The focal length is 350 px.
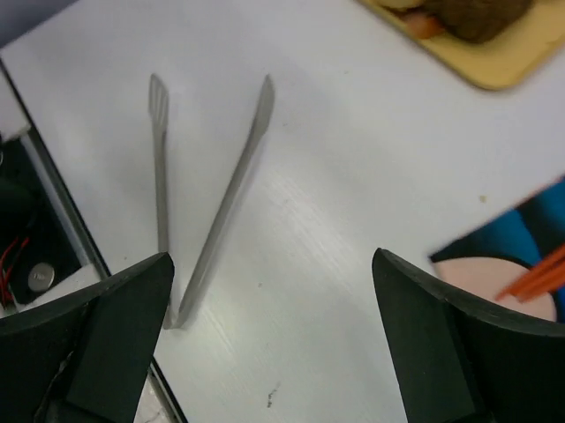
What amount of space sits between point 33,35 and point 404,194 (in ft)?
1.686

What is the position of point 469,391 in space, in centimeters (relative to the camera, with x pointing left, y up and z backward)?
(-3.9, -3.7, -7.2)

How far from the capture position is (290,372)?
0.994 feet

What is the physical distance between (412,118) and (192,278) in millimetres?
275

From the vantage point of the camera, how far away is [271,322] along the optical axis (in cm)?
31.7

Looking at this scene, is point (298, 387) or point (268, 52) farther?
point (268, 52)

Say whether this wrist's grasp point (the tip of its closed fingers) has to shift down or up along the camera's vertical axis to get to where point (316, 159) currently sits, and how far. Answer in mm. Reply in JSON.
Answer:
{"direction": "up", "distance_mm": 76}

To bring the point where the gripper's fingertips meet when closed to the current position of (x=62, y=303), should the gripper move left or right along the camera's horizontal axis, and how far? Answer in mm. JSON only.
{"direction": "left", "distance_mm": 53}

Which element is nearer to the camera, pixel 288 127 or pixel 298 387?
pixel 298 387

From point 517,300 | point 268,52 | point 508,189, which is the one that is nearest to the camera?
point 517,300

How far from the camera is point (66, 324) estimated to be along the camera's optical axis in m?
0.078

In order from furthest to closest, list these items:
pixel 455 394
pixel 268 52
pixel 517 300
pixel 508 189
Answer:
1. pixel 268 52
2. pixel 508 189
3. pixel 517 300
4. pixel 455 394

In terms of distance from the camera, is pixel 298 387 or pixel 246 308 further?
pixel 246 308

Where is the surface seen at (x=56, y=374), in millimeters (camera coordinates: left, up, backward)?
(49, -35, -74)

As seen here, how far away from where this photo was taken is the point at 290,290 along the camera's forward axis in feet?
1.061

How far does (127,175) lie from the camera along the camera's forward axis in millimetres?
380

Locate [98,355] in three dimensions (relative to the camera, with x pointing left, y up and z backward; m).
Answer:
(0.048, -0.037, -0.090)

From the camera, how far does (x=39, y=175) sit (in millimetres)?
391

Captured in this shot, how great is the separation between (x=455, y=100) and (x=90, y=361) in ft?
1.271

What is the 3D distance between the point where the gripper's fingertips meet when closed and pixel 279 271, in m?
0.184

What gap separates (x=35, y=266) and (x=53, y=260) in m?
0.020

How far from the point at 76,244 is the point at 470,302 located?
1.248 feet

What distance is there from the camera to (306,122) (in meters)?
0.372

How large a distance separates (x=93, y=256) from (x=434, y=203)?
34.6cm

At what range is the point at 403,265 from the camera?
121 millimetres

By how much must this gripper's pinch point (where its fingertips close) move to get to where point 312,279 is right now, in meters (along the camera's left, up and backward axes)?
(-0.032, -0.042, -0.175)

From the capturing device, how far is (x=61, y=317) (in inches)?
3.14
